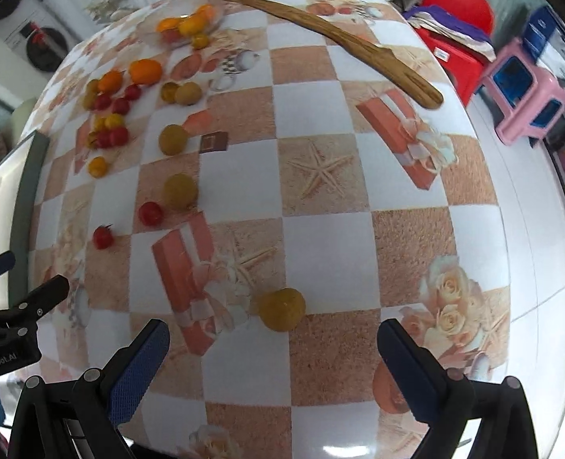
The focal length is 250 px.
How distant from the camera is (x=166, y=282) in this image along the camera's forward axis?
0.17m

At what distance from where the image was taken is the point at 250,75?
0.692 ft

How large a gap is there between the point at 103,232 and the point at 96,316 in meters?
0.08

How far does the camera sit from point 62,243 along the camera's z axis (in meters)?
0.19

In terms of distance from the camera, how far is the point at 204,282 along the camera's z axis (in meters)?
0.17

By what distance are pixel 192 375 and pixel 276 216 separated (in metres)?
0.13

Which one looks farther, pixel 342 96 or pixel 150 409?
pixel 342 96

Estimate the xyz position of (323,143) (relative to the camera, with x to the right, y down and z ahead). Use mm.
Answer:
(32, -66, 182)

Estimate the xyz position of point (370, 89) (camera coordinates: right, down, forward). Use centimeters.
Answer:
(8.1, -13.1, 19.2)

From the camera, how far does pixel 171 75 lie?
228mm

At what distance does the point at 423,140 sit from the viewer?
172 mm

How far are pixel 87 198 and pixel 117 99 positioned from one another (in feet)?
0.39

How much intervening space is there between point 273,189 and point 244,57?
0.17 metres

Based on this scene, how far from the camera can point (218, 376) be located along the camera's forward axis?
0.479 ft

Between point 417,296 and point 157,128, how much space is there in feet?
0.86

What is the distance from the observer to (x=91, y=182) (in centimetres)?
20.2

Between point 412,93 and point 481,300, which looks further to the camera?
point 412,93

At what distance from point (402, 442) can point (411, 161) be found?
0.708ft

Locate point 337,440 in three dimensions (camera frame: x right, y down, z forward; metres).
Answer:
(0.041, 0.146, 0.124)

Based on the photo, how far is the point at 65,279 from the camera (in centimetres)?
12.3
